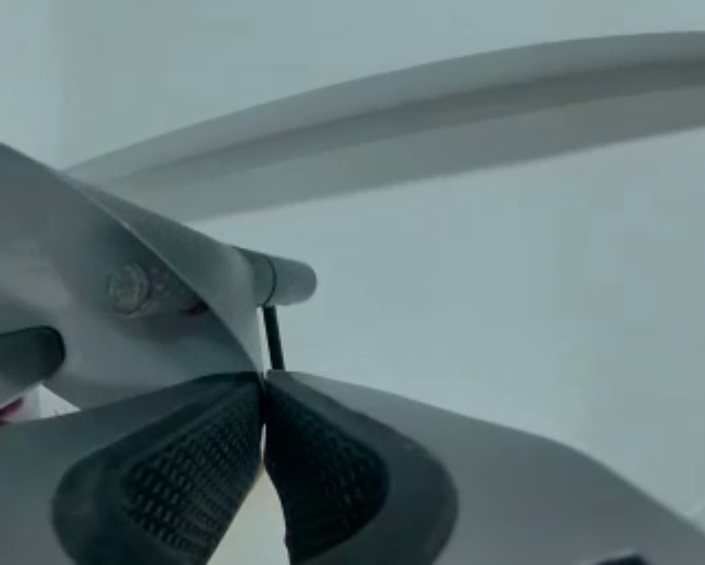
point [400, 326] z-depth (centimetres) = 65.3
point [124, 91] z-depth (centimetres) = 49.4
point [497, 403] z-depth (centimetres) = 64.8
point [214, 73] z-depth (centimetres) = 47.9
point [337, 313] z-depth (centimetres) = 66.1
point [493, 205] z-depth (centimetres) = 62.1
